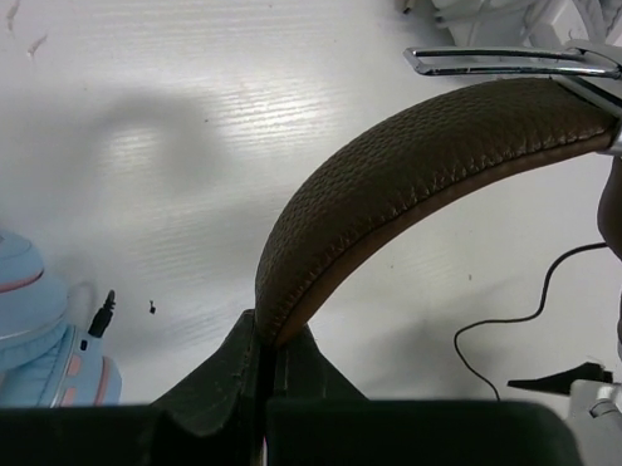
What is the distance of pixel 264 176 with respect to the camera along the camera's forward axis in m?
0.33

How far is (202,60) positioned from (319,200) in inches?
8.88

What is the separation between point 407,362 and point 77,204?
11.84 inches

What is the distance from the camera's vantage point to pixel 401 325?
423 mm

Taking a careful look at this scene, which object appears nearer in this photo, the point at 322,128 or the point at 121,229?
the point at 121,229

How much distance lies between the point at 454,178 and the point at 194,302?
0.26m

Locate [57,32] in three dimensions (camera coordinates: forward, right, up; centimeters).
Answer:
(25.8, -13.3, 10.5)

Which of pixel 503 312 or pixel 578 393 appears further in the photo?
pixel 503 312

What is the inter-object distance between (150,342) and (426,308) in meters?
0.24

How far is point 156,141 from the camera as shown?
293 mm

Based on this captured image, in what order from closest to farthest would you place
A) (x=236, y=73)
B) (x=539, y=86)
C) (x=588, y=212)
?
1. (x=539, y=86)
2. (x=236, y=73)
3. (x=588, y=212)

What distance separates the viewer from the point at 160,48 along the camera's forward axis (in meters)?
0.28

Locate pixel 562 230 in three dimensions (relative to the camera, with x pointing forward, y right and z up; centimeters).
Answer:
(50.8, 25.7, 0.2)

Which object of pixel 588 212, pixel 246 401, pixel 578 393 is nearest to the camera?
pixel 246 401

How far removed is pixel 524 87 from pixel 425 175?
3.0 cm

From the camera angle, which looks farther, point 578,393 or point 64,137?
point 578,393

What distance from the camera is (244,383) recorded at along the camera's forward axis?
0.09 metres

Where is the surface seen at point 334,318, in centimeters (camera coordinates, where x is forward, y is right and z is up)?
(38.6, 1.9, -6.7)

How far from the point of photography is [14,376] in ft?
0.73

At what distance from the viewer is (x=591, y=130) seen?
9.4 centimetres

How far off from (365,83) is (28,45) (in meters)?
0.21

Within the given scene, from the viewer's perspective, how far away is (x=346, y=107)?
35.4cm

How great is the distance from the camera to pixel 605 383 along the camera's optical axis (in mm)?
357
